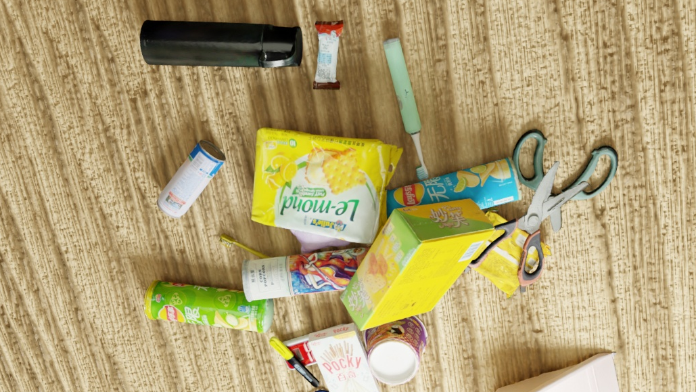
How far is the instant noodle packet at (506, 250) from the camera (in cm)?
100.2
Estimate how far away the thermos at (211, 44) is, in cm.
95.0
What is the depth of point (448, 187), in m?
0.939
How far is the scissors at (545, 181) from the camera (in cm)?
96.4
